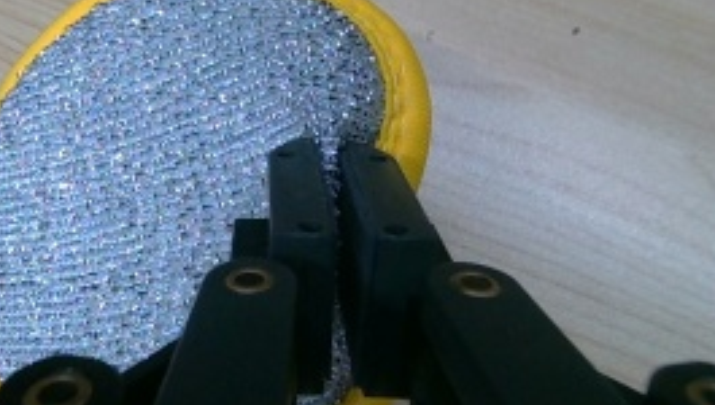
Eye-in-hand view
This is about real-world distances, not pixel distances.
- Straight-line distance, the point at (554, 74) to the point at (219, 147)?
- 10.1 cm
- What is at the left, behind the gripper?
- It is a silvery, sparkly textured pad with yellow trim, like a scrubbing sponge.
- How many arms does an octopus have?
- An octopus has eight arms.
- What distance separates the scrubber at (168, 157) from the point at (308, 166)?
- 4.2 cm
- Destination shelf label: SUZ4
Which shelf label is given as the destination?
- Shelf SUZ4
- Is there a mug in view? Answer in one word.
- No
- Distance between the point at (713, 144) and the point at (546, 60) please
- 4.7 cm
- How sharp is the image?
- Somewhat soft and grainy
- the depth at the scrubber at (168, 157)?
- 12.6 cm
